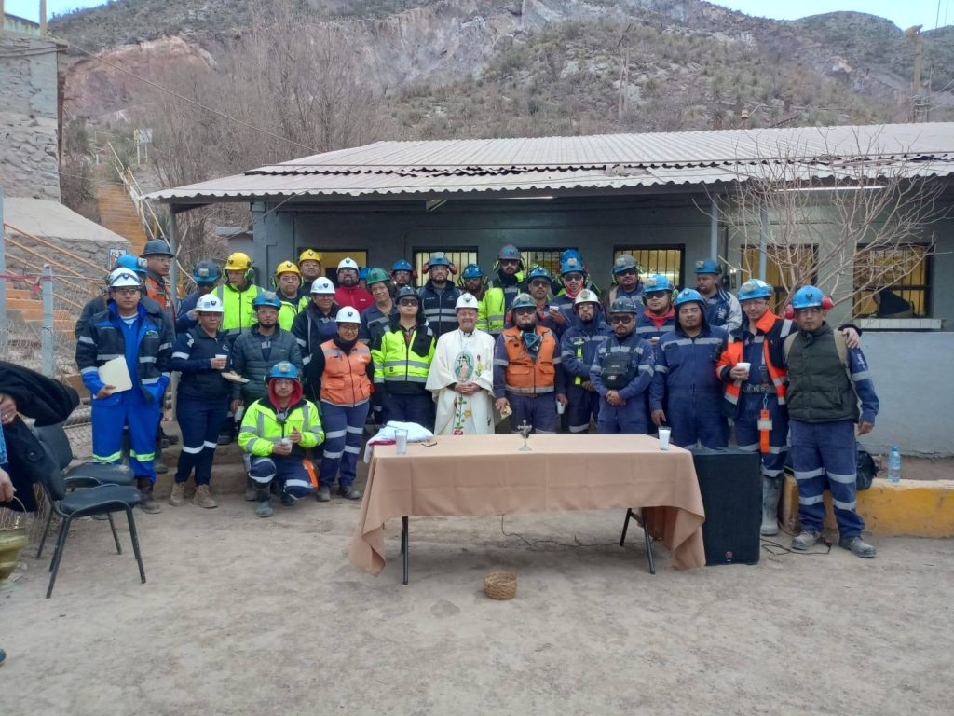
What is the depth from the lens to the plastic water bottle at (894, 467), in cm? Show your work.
Opposite edges: (894, 446), (893, 483)
Actual span across the line of sight ≈ 31.2 cm
Apparent span = √((894 − 893)² + (483 − 446)²) = 37 px
Focal length ≈ 690 px
Distance = focal length × actual span ÷ apparent span = 690 × 31.2 ÷ 37 = 581.8 cm
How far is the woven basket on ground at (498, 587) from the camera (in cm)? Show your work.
Opposite edges: (483, 585), (517, 585)
Actual span across the line of sight ≈ 22.4 cm
Apparent span = 517 − 483 = 34 px
Distance = focal length × actual span ÷ apparent span = 690 × 22.4 ÷ 34 = 454.6 cm
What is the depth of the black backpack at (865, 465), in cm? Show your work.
Opposite edges: (862, 447), (860, 490)
Actual span across the line of sight ≈ 36.0 cm
Apparent span = √((862 − 860)² + (490 − 447)²) = 43 px
Distance = focal length × actual span ÷ apparent span = 690 × 36.0 ÷ 43 = 577.7 cm
